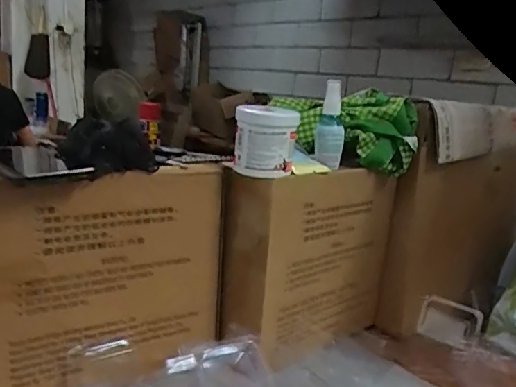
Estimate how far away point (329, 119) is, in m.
0.658
